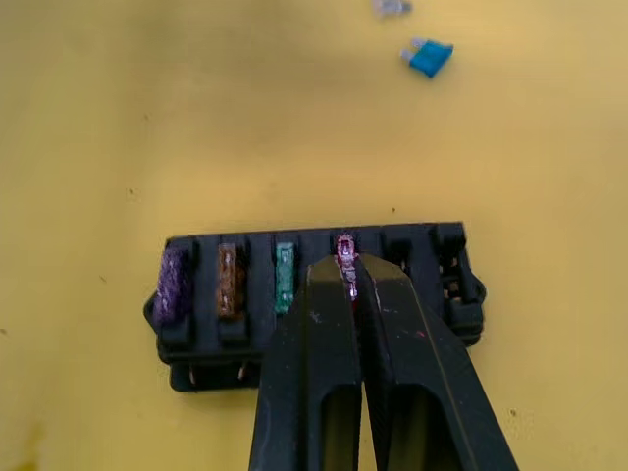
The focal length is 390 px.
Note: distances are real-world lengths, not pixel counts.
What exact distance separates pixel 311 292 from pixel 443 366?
0.03m

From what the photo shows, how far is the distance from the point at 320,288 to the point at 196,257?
0.06 metres

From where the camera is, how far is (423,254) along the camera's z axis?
119 millimetres

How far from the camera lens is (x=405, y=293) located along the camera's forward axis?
7.4 centimetres

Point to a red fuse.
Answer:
[343,250]

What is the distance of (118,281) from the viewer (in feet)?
0.43

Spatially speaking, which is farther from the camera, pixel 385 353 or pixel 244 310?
pixel 244 310

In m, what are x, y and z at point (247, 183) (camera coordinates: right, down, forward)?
(-0.026, -0.019, 0.149)

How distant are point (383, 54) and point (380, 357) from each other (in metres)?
0.15

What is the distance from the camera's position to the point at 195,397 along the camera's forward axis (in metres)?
0.12

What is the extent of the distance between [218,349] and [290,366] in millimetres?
53

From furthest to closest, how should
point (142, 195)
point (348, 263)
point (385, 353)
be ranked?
point (142, 195)
point (348, 263)
point (385, 353)

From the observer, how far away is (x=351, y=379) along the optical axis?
0.191ft

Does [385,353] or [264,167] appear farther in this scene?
[264,167]

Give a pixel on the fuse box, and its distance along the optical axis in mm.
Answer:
(261, 281), 116 mm

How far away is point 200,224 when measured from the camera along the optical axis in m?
0.14

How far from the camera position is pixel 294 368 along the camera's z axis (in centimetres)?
6.2

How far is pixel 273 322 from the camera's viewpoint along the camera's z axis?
111mm

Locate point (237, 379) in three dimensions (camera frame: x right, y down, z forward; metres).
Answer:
(-0.023, 0.044, 0.115)
